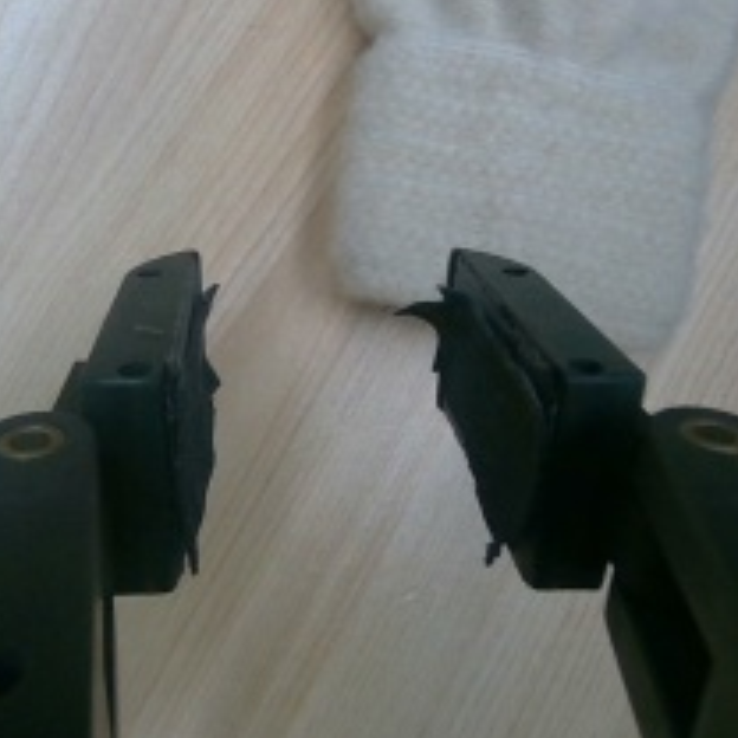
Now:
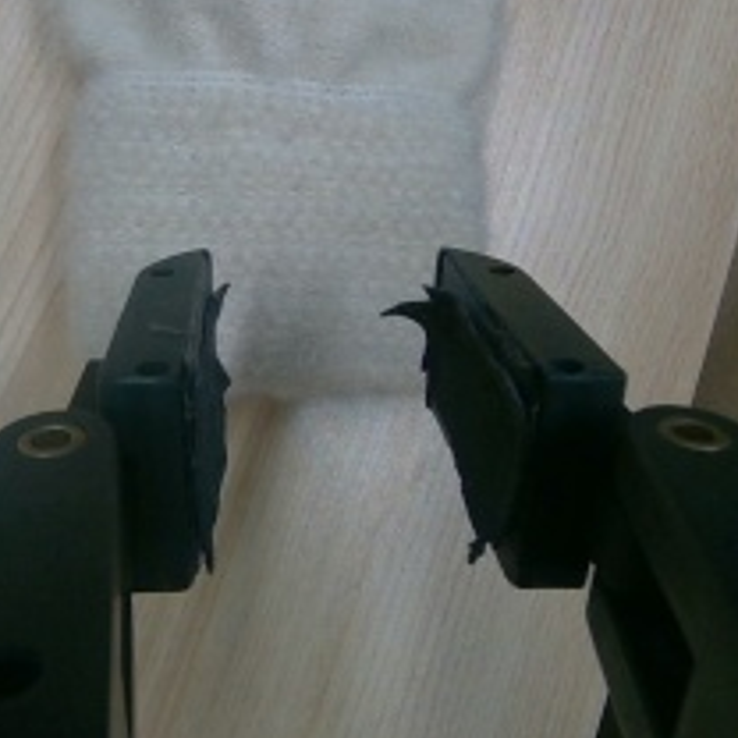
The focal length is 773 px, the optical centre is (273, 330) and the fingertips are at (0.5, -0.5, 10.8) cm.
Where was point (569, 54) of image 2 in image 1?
out of view
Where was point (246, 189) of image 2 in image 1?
[505, 145]
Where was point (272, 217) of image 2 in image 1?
[524, 173]
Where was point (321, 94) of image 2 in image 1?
[579, 75]
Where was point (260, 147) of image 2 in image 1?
[522, 112]
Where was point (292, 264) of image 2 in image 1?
[536, 215]
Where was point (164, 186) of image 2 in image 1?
[435, 133]
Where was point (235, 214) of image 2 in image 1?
[493, 165]
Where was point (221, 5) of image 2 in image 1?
out of view
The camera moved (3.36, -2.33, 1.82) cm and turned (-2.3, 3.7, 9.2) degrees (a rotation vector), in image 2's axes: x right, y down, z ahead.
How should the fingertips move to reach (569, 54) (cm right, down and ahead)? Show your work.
In image 1: out of view, so can't triangulate
Estimated depth ≈ 16.1 cm
Right of the camera = (x − centre x) × depth / focal length = (569 − 273) × 16.1 / 773 = 6.2 cm
Down from the camera = (y − centre y) × depth / focal length = (54 − 330) × 16.1 / 773 = -5.7 cm
Offset = (right, down, depth) − fingertips = (6.2, -5.7, 16.1) − (0.5, -0.5, 10.8) = (5.7, -5.2, 5.3) cm
Is that point where the fingertips would close? no
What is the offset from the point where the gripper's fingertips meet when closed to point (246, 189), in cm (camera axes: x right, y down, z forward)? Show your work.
In image 1: (505, 145)
Lens distortion: small
Corrected for the turn = (505, 145) rotated by (2.3, -3.7, -9.2) degrees = (419, 84)
Parallax in x = 419 − 246 = 173 px
Pixels from centre = 419 − 273 = 146 px
Depth = (focal length × move right − pixels from centre × move ahead) / parallax = (773 × 3.36 − 146 × 1.82) / 173 = (2597.28 − 265.72) / 173 = 2331.56 / 173 = 13.5 cm
Right of the camera = (x − centre x) × depth / focal length = (246 − 273) × 13.5 / 773 = -0.5 cm
Down from the camera = (y − centre y) × depth / focal length = (189 − 330) × 13.5 / 773 = -2.5 cm
Offset = (right, down, depth) − fingertips = (-0.5, -2.5, 13.5) − (0.5, -0.5, 10.8) = (-1.0, -2.0, 2.7) cm
Is that point where the fingertips would close? no
